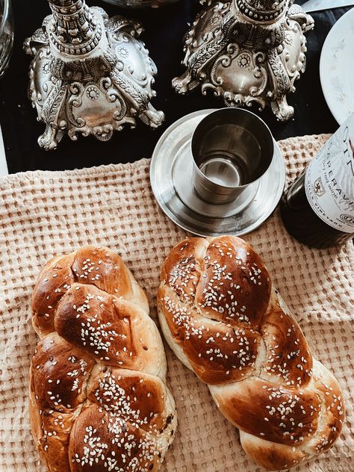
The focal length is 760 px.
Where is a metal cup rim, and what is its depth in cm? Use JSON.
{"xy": [231, 111], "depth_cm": 64.9}
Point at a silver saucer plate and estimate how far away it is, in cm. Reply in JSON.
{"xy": [181, 174], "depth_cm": 68.6}
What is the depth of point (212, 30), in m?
0.680
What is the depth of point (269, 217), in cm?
68.7
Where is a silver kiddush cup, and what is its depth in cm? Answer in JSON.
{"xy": [229, 154], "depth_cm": 68.7}
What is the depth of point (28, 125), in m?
0.697
